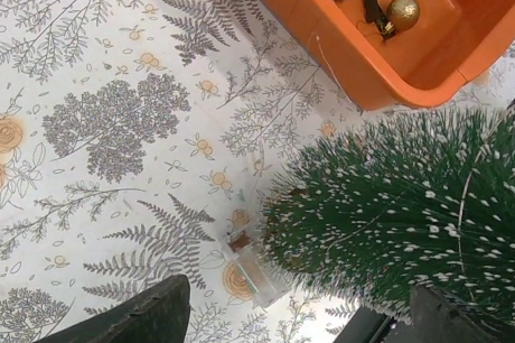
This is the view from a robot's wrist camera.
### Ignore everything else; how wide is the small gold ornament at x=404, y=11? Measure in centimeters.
3.6

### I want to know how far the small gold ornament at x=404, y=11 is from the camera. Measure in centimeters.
48.7

